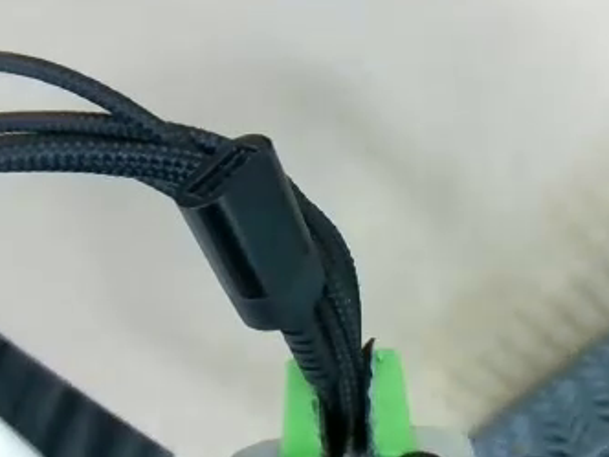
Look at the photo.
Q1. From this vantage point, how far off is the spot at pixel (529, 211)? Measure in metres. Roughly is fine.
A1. Around 0.31 m.

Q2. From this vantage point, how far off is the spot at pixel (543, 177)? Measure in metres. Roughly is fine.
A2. Around 0.30 m.

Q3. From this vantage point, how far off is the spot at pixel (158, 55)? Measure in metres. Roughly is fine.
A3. Around 0.28 m.

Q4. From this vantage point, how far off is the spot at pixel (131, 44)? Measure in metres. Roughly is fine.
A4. Around 0.28 m.

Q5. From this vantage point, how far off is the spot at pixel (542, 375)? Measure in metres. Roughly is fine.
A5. Around 0.35 m.

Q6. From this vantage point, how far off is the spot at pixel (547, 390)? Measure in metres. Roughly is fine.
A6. Around 0.35 m.

